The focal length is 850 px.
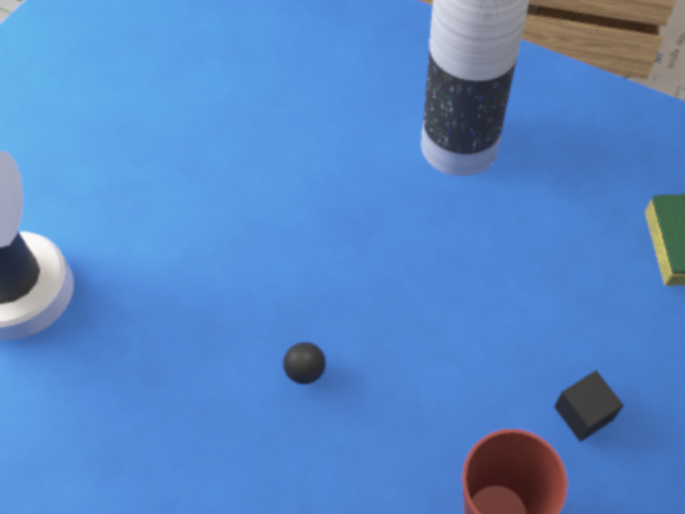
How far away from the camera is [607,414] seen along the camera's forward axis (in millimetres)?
748

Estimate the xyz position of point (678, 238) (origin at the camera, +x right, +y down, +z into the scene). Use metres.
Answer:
(0.350, -0.019, 0.852)

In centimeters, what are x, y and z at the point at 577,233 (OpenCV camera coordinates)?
(25.5, -2.5, 89.6)

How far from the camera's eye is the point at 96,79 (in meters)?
1.022

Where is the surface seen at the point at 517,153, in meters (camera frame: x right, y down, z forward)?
(0.201, -0.118, 0.954)

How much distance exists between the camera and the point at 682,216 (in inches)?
34.07

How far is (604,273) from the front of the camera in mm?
870

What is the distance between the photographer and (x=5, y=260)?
0.786 m

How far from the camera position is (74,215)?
92.5 centimetres

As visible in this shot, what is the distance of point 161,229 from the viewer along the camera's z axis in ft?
2.995

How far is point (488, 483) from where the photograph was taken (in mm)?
750

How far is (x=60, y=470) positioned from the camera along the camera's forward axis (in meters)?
0.785

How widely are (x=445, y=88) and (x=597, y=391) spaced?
1.073 feet
